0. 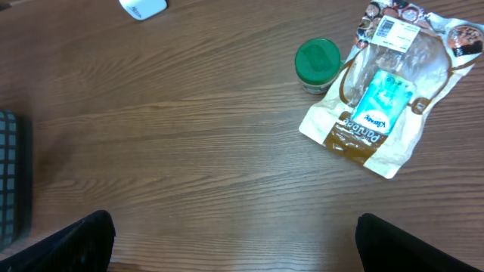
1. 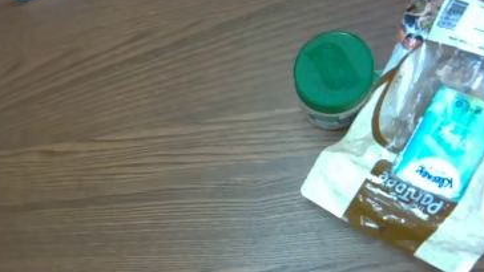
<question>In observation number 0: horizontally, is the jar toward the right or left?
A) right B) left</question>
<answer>A</answer>
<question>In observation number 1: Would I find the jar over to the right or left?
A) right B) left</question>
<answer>A</answer>
